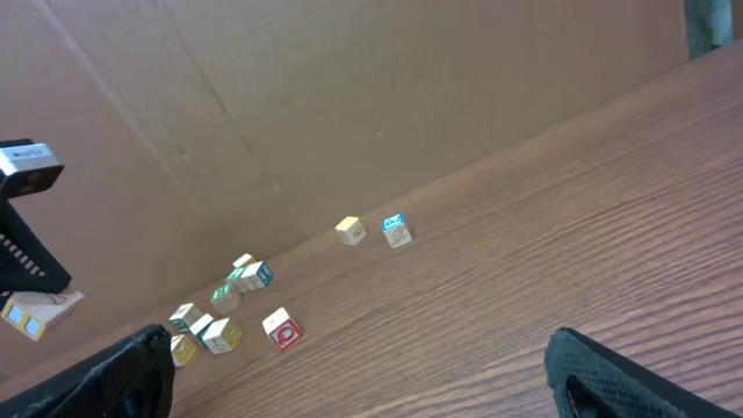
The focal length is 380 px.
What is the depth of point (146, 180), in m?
0.62
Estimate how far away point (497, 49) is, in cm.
55.2
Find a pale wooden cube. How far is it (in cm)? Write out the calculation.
Position in the image: (223, 334)
Endpoints: (211, 325), (233, 347)
Apparent size = sqrt((233 - 211)^2 + (347 - 325)^2) = 31 px
True size ≈ 4.0 cm
Distance from the camera = focal length * true size / apparent size = 380 * 4.0 / 31 = 49.0 cm
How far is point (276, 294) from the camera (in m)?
0.55
